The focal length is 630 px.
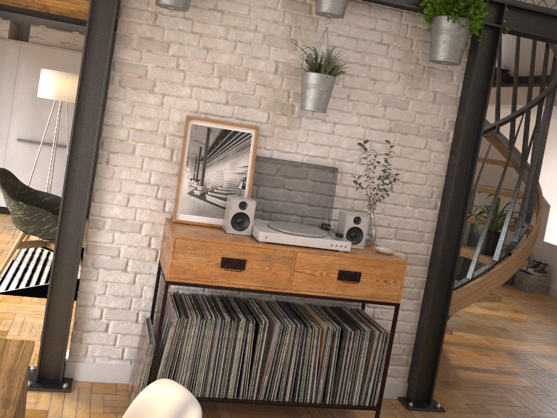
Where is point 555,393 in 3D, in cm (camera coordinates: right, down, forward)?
(197, 130, 466)

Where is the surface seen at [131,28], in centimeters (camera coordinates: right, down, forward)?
(-78, -96, 326)

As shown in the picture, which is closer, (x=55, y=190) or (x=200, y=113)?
(x=200, y=113)

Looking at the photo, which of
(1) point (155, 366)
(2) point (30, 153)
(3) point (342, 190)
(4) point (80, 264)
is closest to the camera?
(1) point (155, 366)

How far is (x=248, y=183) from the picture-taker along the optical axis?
3.49 metres

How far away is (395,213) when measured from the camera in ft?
12.6

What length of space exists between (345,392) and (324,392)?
0.38ft

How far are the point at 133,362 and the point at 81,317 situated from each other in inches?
15.5

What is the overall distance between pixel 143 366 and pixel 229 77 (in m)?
1.58

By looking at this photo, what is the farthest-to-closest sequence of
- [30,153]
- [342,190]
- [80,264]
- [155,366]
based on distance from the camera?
[30,153] > [80,264] > [342,190] > [155,366]

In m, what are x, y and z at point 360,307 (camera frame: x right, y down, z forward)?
(0.50, 0.59, 3.90)

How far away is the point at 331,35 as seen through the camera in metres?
3.55

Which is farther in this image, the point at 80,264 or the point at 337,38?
the point at 80,264

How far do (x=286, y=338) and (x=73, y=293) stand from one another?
115cm

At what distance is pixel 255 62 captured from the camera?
3.47 metres

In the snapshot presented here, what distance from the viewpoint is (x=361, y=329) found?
343cm

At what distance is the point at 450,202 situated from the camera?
383 cm

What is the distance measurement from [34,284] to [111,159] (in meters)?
2.10

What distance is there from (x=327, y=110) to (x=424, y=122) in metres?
0.62

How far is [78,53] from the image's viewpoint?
7.07 meters

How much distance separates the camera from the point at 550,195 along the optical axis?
8244 mm

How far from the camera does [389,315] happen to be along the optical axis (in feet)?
13.0

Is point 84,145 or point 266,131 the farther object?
point 266,131
